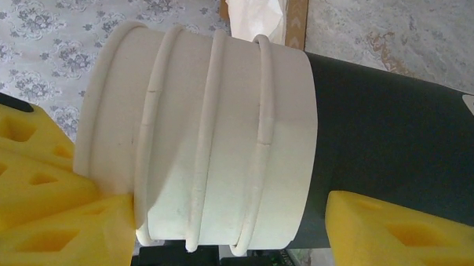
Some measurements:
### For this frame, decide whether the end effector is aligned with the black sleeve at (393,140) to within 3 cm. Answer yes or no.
no

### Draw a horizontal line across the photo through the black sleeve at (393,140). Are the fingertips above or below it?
below

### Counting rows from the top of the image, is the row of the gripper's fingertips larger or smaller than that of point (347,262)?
smaller

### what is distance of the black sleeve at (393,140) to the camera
~9.5 cm

